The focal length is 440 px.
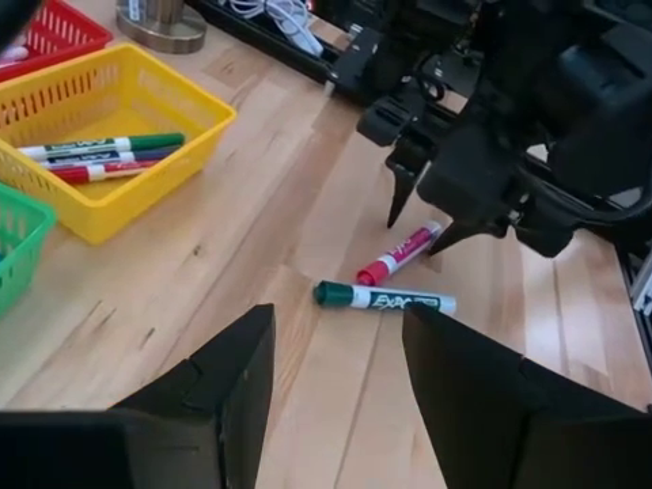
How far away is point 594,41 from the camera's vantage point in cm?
22.7

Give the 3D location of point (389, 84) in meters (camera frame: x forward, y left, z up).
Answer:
(0.534, -0.075, 0.192)

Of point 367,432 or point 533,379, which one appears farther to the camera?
point 367,432

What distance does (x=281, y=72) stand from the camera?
0.530 meters

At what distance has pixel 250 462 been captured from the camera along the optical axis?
7.8 centimetres

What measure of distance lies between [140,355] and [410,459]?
17.9 centimetres

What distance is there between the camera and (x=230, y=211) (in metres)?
0.353

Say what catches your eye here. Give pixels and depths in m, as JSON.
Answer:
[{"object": "green marker", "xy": [385, 298], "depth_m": 0.336}]

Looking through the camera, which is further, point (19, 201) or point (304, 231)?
point (304, 231)

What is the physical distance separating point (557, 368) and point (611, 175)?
0.211 metres

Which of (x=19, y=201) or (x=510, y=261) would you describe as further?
(x=510, y=261)

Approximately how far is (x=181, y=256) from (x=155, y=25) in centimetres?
29.8

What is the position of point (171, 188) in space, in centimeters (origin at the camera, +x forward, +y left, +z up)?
(33.0, 11.8, 4.3)

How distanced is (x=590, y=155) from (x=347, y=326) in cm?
18.6

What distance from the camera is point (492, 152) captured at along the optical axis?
0.917ft

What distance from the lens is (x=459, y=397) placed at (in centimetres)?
7.9

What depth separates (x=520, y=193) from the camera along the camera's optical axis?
297 millimetres

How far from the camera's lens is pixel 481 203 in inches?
11.24
